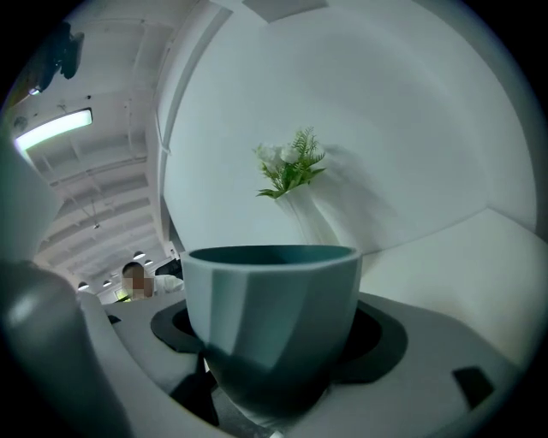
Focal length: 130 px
In the real scene, the spot at pixel 276,147 and the spot at pixel 368,219 are separated by 26.7cm, point to point.
Seen from the camera, the spot at pixel 292,174 lies at a depth of 23.2cm.
The spot at pixel 276,147 is at a depth of 22.9cm.
The distance from the spot at pixel 348,212 to the spot at pixel 292,174 is 18.1cm.
The camera sees the spot at pixel 331,214 at a depth of 32.9cm.
The spot at pixel 357,157 and the spot at pixel 331,214 are 15.4cm apart.
The distance between the camera and the spot at pixel 348,212 comes out to 30.0cm.
